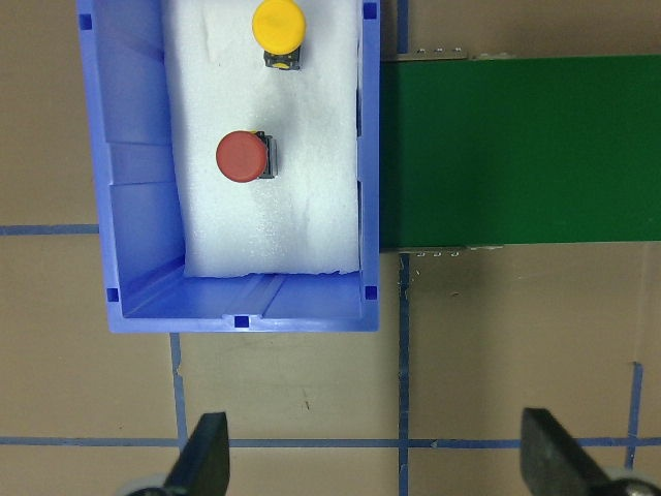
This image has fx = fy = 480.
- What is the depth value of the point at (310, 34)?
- 0.415 m
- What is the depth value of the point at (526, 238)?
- 0.398 m
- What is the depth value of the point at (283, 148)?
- 0.432 m
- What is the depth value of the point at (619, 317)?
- 0.480 m
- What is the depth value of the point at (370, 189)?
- 0.332 m
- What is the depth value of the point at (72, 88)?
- 0.459 m
